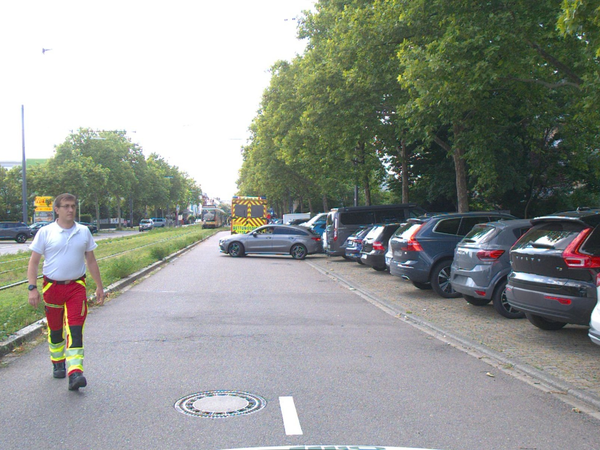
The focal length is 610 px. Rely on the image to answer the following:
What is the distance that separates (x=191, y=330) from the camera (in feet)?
28.6

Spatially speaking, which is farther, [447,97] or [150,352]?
[447,97]

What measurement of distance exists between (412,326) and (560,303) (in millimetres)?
2634

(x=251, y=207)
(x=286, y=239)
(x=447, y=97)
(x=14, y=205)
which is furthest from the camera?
(x=14, y=205)

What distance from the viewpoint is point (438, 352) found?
7339mm

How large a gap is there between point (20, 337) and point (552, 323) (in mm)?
7047

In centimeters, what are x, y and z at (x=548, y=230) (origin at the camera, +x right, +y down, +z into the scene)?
(323, 7, 783)

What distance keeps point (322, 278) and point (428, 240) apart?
220 inches

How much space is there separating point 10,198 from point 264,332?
66.4 meters

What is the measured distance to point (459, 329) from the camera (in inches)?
348

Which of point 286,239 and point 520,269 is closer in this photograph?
point 520,269

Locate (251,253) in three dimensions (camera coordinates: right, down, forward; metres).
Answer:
(-2.11, 1.17, 26.26)

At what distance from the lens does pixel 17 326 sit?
737cm

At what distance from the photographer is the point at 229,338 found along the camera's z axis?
8.07 meters

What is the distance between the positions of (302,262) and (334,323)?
14.5 metres

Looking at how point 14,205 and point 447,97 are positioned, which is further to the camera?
point 14,205

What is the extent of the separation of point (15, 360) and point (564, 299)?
20.6ft

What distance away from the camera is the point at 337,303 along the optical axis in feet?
38.8

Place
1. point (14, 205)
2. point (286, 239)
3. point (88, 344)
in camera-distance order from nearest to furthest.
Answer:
point (88, 344) < point (286, 239) < point (14, 205)

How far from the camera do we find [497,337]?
818 cm

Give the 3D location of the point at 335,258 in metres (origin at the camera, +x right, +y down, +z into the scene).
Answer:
(1.49, 1.36, 25.55)

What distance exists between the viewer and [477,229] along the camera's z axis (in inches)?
420

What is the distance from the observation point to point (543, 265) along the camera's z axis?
7.52 meters
